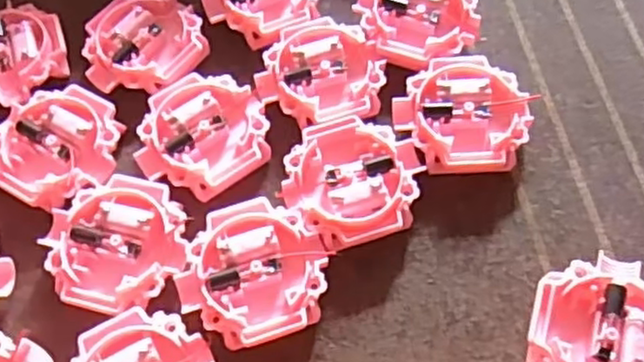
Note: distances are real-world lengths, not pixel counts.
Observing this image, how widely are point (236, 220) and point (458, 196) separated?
9.0 cm

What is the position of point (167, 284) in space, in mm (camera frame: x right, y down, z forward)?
(-58, 38, 256)

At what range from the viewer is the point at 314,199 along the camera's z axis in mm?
271

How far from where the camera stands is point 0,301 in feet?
0.855

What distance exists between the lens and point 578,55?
308mm

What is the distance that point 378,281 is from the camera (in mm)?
266

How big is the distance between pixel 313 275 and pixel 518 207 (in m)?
0.089

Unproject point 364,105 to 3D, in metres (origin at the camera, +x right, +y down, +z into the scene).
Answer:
(0.018, -0.032, 0.284)

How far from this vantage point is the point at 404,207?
0.265m

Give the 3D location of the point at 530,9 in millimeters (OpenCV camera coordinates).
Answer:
(99, -82, 320)

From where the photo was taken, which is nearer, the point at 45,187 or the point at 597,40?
the point at 45,187

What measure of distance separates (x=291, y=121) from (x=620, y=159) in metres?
0.138

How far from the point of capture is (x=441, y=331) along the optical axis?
25.7 centimetres

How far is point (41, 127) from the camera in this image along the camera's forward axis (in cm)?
28.1

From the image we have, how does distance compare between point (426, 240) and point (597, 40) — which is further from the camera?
point (597, 40)

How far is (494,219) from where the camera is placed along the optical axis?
27.5 centimetres

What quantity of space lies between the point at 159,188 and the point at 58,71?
0.083m

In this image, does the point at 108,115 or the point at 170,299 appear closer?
the point at 170,299

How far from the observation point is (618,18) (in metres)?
0.316

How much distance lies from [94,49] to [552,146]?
0.204m
